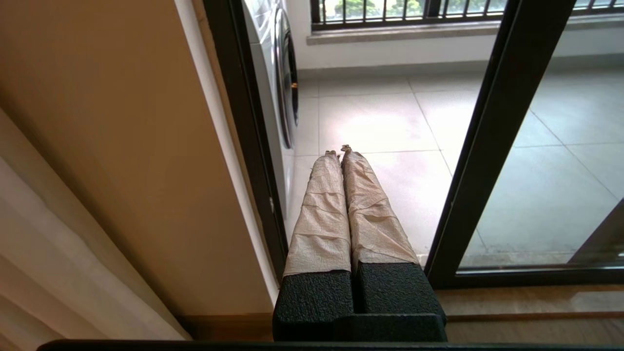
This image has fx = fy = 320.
<question>The spot at (620,98) and the spot at (475,69): how much farther off is the second one?</question>
<answer>Approximately 1.6 m.</answer>
<question>Nearer to camera: the spot at (327,137), or the spot at (74,188)?</question>
<answer>The spot at (74,188).</answer>
<question>Is the distance from the camera to the spot at (438,22) greater than the distance to the spot at (438,147)? Return a boolean.</question>
<answer>True</answer>
<question>Estimate, in the real 3D scene, the distance from the spot at (475,69) to the spot at (74,188).</question>
<answer>Approximately 2.4 m.</answer>
<question>please estimate depth for the spot at (168,198)</question>
<answer>Approximately 0.6 m.</answer>
